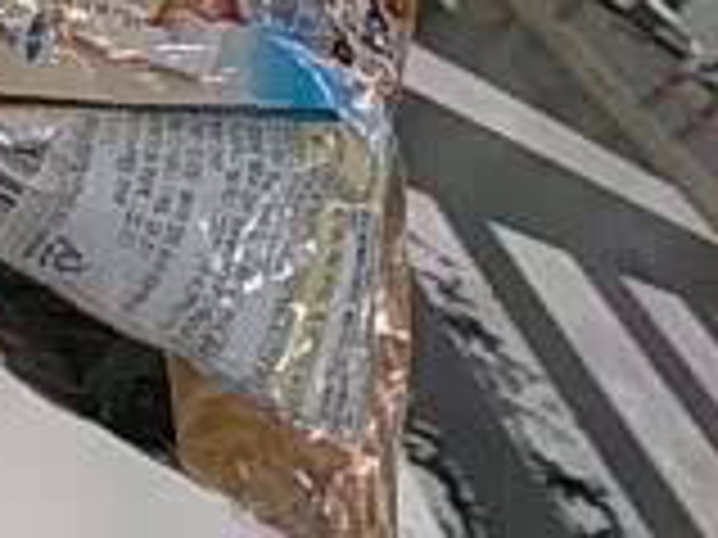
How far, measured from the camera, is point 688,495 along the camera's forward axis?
10.265ft

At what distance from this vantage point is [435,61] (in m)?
4.913

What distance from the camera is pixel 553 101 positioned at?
6.342 metres

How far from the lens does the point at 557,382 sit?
119.16 inches

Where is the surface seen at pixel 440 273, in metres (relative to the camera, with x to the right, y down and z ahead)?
(0.223, 0.007, 2.979)

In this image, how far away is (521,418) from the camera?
2694 mm

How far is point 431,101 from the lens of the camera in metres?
4.330

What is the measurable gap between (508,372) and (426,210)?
0.689 meters

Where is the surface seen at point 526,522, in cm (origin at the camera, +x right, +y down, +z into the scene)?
(35.2, 55.3, 233.0)

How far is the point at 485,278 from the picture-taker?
10.558 ft

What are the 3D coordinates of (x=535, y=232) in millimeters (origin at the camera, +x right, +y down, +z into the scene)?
(655, -149, 3965)

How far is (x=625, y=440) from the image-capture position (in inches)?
121.20

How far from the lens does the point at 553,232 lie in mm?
4130

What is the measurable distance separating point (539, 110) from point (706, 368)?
2028 millimetres
